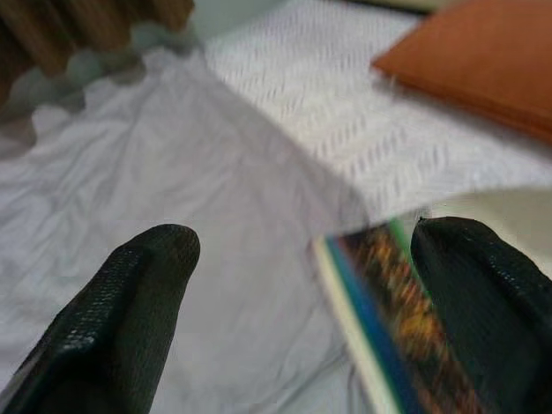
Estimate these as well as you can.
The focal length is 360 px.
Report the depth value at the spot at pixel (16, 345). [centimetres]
Around 42.4 centimetres.
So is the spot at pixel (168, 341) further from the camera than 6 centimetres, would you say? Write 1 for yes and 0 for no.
1
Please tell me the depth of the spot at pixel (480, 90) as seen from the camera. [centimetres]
Maybe 45.0 centimetres.
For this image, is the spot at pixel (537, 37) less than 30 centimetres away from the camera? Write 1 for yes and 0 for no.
0
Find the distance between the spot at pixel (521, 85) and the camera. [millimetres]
Maybe 419 millimetres.
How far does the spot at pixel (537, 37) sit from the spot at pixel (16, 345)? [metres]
Somewhere around 0.739 metres.
